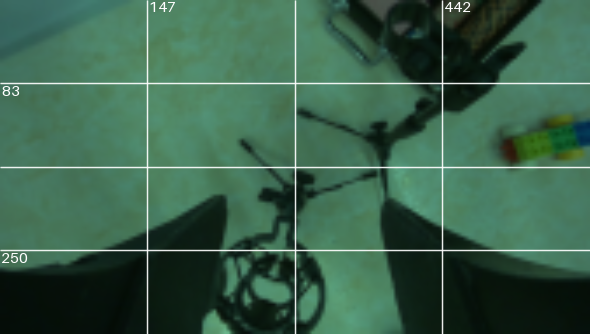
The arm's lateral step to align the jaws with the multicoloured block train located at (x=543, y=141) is 31.1 cm to the right.
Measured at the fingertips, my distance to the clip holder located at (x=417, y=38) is 12.2 cm.
